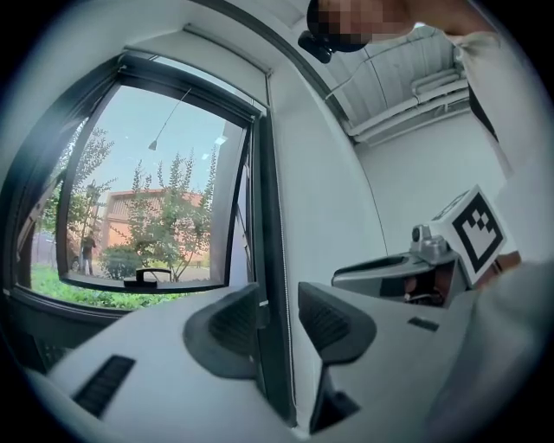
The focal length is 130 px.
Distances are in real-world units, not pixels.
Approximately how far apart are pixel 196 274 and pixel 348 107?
194.3 centimetres

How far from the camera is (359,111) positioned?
122.1 centimetres

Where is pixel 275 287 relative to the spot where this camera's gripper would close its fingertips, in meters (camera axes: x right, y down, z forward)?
(-0.012, 0.135, 0.229)

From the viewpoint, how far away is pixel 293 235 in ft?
1.22

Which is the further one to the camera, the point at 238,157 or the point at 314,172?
the point at 238,157

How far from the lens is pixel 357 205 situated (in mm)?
248

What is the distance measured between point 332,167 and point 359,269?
25.9 centimetres

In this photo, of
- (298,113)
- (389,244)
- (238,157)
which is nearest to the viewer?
(298,113)

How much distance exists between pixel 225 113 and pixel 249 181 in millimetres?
363

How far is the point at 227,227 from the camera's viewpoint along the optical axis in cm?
50.2

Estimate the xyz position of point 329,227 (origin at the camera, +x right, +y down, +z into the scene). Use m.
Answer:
(0.122, 0.016, 0.291)

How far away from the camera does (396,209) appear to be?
46.21 inches

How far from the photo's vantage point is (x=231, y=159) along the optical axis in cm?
53.9

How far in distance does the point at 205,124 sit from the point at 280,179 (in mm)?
430

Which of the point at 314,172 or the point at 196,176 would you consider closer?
the point at 314,172

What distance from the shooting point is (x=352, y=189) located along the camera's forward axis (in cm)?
25.7

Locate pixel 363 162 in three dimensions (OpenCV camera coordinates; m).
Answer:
(1.166, -0.791, 1.496)

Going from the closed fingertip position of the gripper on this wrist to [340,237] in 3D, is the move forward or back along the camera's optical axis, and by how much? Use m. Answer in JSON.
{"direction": "forward", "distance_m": 0.158}

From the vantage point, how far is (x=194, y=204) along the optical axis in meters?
0.43

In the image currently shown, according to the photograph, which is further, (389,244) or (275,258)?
(389,244)

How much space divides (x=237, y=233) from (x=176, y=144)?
42.2 cm

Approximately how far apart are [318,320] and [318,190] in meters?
0.30

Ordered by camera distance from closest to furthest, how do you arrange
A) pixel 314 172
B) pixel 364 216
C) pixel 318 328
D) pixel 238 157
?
1. pixel 318 328
2. pixel 364 216
3. pixel 314 172
4. pixel 238 157

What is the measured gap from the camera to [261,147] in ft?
1.61

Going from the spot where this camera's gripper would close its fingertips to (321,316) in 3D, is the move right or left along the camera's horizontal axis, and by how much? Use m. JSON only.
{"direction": "right", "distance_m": 0.019}

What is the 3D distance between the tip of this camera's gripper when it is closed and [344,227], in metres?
0.21

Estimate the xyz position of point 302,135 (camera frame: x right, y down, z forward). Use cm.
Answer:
(8.5, -28.6, 38.8)
